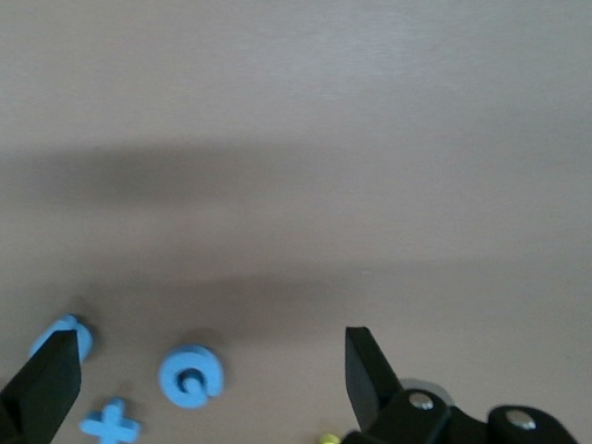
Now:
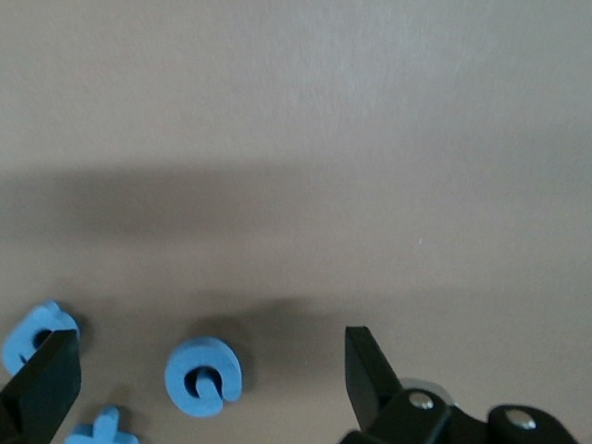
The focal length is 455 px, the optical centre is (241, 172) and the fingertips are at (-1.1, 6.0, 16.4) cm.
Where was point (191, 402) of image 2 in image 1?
[181, 396]
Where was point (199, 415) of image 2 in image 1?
[188, 406]
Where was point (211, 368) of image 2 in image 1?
[197, 370]
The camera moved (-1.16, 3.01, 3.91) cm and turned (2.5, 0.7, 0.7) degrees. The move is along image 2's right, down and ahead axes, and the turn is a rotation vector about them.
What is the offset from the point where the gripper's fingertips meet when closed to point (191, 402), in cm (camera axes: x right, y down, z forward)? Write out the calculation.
Same point in image 1: (181, 396)
Lens distortion: small
With the camera's turn undone = (181, 396) rotated by (-2.5, -0.7, -0.7) degrees = (177, 422)
Disparity in y = 422 − 402 = 20 px
Pixels from centre = 422 − 172 = 250 px
Depth = (focal length × move down − pixels from centre × move ahead) / disparity = (455 × 3.01 − 250 × 3.91) / 20 = (1369.55 − 977.5) / 20 = 392.05 / 20 = 19.6 cm
Right of the camera = (x − centre x) × depth / focal length = (191 − 241) × 19.6 / 455 = -2.2 cm
Down from the camera = (y − centre y) × depth / focal length = (402 − 172) × 19.6 / 455 = 9.9 cm
Offset = (right, down, depth) − fingertips = (-2.2, 9.9, 19.6) − (-1.1, 6.0, 16.4) = (-1.1, 3.9, 3.2) cm
If I closed now, would that point be between the fingertips? no
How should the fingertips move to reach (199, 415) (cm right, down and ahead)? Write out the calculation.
Same point in image 1: (188, 406)
Lens distortion: small
With the camera's turn undone = (188, 406) rotated by (-2.5, -0.7, -0.7) degrees = (184, 433)
Disparity in y = 433 − 415 = 18 px
Pixels from centre = 433 − 172 = 261 px
Depth = (focal length × move down − pixels from centre × move ahead) / disparity = (455 × 3.01 − 261 × 3.91) / 18 = (1369.55 − 1020.51) / 18 = 349.04 / 18 = 19.4 cm
Right of the camera = (x − centre x) × depth / focal length = (199 − 241) × 19.4 / 455 = -1.8 cm
Down from the camera = (y − centre y) × depth / focal length = (415 − 172) × 19.4 / 455 = 10.4 cm
Offset = (right, down, depth) − fingertips = (-1.8, 10.4, 19.4) − (-1.1, 6.0, 16.4) = (-0.7, 4.4, 3.0) cm
If I closed now, would that point be between the fingertips? no
